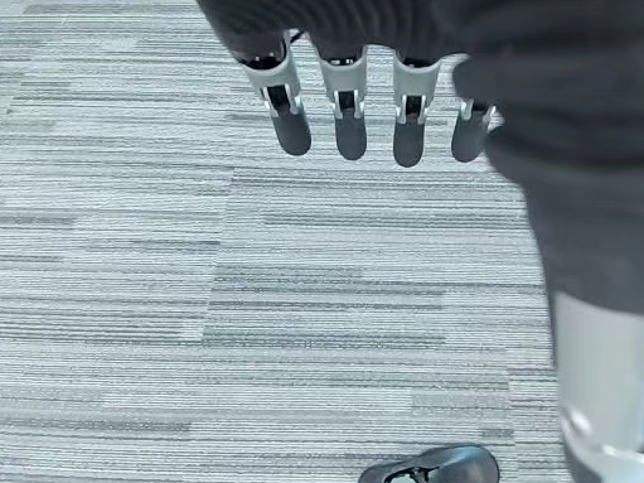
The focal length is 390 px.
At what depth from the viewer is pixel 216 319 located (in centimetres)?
61.4

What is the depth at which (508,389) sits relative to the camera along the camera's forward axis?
0.535 metres

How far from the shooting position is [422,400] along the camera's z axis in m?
0.543

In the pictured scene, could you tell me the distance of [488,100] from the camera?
0.080 m

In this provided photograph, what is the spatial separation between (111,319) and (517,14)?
67.9 cm

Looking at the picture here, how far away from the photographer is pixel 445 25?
0.084m

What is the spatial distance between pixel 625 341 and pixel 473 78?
64mm

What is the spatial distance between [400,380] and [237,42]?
511mm

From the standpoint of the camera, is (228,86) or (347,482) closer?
(347,482)

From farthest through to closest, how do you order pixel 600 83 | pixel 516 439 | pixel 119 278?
1. pixel 119 278
2. pixel 516 439
3. pixel 600 83

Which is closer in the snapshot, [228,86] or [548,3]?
[548,3]

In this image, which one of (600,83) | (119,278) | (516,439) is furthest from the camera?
(119,278)

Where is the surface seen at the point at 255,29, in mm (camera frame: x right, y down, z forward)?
(-20, -65, 124)

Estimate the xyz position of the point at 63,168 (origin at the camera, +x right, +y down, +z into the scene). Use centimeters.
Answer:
(-44.3, -12.7, 73.6)

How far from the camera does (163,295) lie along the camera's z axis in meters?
0.636

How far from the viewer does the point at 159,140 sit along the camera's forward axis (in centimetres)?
74.5

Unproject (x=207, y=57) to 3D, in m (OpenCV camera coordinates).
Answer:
(-0.226, -0.369, 0.820)

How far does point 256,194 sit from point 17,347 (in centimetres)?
41.1

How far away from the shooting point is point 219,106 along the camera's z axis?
767 millimetres

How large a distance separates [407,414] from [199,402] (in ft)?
0.948

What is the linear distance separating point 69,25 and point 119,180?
42.1 centimetres

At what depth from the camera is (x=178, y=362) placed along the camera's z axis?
1.954ft

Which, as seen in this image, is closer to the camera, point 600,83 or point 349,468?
point 600,83
